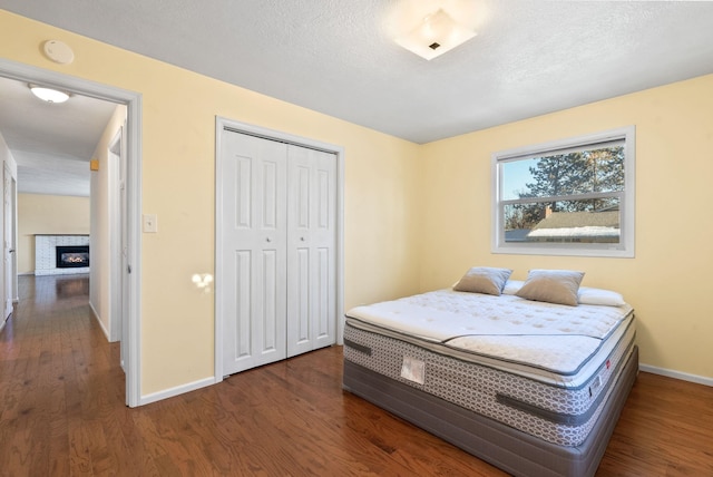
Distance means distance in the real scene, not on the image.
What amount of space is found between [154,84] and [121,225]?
1.32 metres

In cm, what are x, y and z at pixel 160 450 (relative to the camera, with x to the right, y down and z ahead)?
(-105, 114, 175)

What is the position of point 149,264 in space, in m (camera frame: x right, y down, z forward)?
(-1.44, 0.18, 2.28)

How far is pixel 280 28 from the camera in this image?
1953mm

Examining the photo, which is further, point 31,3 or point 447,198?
point 447,198

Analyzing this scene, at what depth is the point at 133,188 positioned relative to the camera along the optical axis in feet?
7.27

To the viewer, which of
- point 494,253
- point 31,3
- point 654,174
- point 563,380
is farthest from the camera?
point 494,253

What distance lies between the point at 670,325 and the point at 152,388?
4.05m

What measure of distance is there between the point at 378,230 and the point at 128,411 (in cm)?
277

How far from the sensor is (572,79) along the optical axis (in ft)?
8.44

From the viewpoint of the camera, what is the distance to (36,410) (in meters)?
2.15

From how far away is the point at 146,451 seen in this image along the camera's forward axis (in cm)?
175

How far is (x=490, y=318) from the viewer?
232 centimetres

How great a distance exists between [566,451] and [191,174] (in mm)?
2769

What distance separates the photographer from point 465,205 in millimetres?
3996

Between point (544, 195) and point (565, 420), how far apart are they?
2.68 metres

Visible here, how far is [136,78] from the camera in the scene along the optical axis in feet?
7.32

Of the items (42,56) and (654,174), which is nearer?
(42,56)

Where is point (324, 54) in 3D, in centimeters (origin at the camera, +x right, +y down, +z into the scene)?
(-22, -126, 223)

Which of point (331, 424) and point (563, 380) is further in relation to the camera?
point (331, 424)

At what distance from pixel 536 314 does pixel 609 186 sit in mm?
1655

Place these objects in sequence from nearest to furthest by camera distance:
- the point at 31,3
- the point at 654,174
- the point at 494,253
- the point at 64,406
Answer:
1. the point at 31,3
2. the point at 64,406
3. the point at 654,174
4. the point at 494,253

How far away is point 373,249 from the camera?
386 cm
